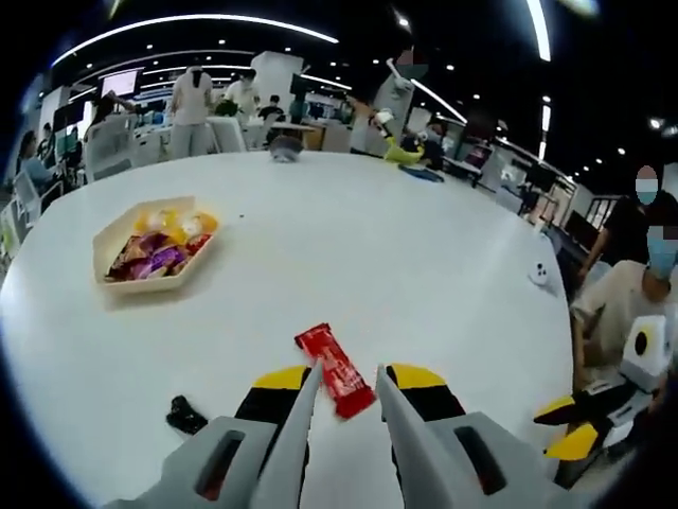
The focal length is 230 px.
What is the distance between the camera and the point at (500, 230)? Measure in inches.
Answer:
Maybe 26.6 inches.
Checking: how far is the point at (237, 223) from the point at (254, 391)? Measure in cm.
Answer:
Just about 30.9 centimetres.
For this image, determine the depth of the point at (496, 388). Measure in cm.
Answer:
About 17.7 centimetres from the camera.
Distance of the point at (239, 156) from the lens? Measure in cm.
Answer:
The point at (239, 156) sits about 69.5 centimetres away.
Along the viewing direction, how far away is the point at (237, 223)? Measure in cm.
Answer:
Maybe 32.8 centimetres.
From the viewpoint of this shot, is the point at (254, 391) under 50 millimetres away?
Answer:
no
